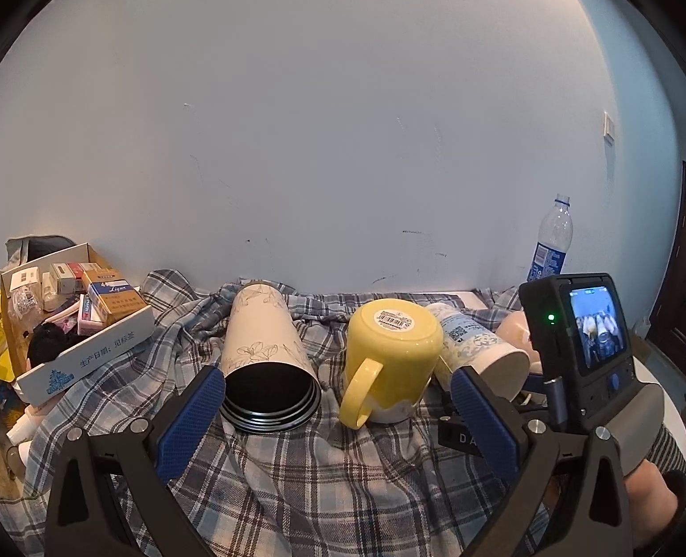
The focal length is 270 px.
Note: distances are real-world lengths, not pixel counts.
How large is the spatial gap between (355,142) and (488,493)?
43.5 centimetres

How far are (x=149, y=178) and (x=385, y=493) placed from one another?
45.2cm

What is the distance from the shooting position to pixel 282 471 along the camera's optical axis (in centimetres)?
16.8

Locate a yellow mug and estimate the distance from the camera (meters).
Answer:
[390,360], 0.193 meters

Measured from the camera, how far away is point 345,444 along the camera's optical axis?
19.8 cm

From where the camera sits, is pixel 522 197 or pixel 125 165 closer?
pixel 125 165

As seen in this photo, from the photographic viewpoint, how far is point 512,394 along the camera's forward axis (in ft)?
0.688

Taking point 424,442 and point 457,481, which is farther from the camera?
point 424,442

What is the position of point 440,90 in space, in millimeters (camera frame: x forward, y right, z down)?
(339, 156, -301)

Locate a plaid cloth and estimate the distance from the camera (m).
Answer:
(330,477), 0.166 m

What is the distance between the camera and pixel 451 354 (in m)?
0.218

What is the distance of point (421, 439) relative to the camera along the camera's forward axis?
20.0cm

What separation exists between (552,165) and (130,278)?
2.840 feet

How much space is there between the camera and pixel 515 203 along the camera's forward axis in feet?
1.505

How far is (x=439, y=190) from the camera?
16.28 inches

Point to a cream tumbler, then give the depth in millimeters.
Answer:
(266, 357), 177 millimeters

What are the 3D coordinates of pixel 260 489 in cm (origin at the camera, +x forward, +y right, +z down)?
(13.4, -5.4, 13.9)

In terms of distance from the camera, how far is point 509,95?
0.357 m

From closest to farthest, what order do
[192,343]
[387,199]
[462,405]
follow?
[462,405] → [192,343] → [387,199]

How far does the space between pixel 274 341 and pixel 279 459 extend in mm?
98
